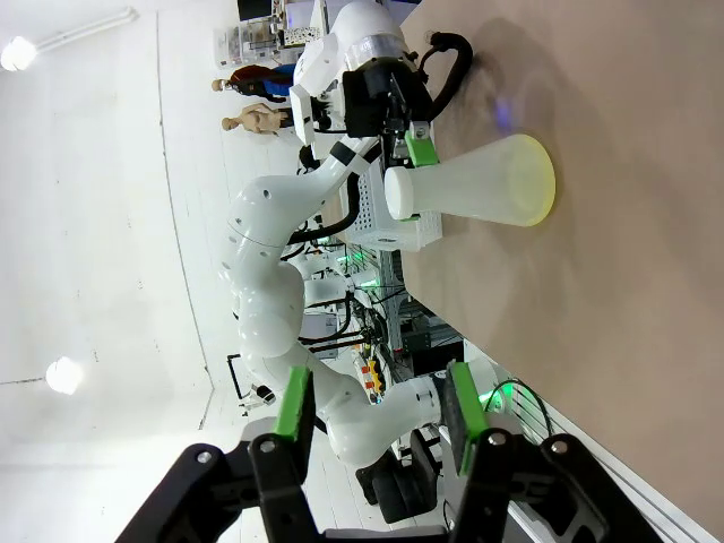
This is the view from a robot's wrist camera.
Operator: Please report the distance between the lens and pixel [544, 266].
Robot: It's roughly 43.9 cm from the lens.
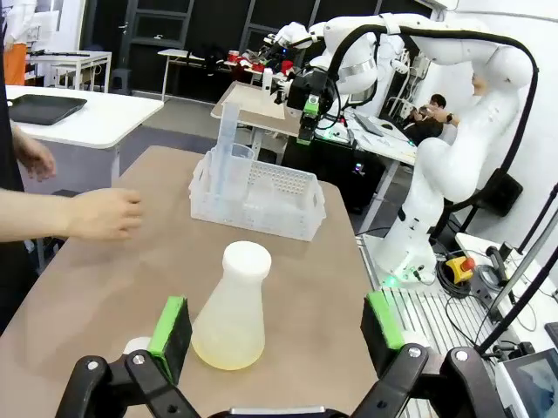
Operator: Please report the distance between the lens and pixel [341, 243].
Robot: It's roughly 71.1 cm from the lens.
